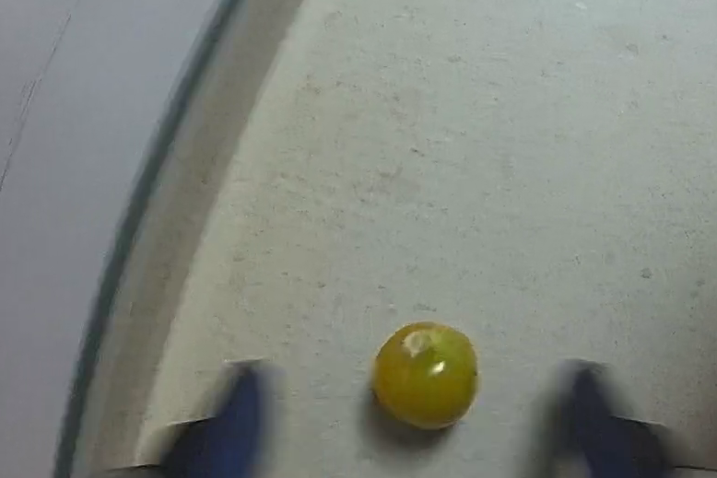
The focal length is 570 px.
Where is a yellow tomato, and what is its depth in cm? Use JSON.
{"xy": [425, 376], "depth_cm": 11.0}
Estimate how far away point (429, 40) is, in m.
0.14
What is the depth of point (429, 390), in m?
0.11
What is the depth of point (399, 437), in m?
0.13
